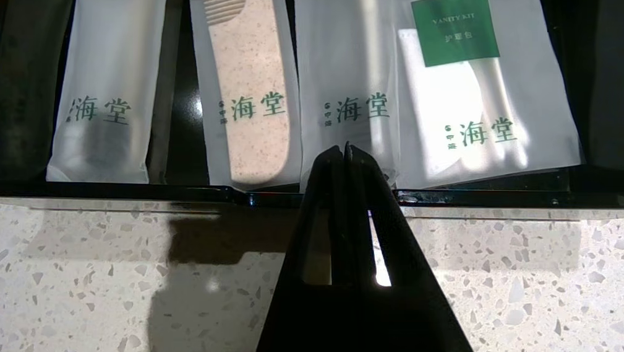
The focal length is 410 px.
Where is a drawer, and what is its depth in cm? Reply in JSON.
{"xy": [6, 188], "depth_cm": 11.8}
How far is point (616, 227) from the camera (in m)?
0.162
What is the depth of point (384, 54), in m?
0.143
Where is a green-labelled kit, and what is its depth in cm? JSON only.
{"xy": [470, 83], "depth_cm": 14.8}
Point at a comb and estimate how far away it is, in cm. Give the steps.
Location: (248, 77)
Opposite edges: (217, 71), (282, 60)
Size in the image = √((282 − 217)² + (71 − 60)²) = 66 px
Physical size ≈ 2.5 cm
Depth = focal length × physical size ÷ size in the image = 410 × 2.5 ÷ 66 = 15.5 cm
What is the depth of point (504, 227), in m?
0.162
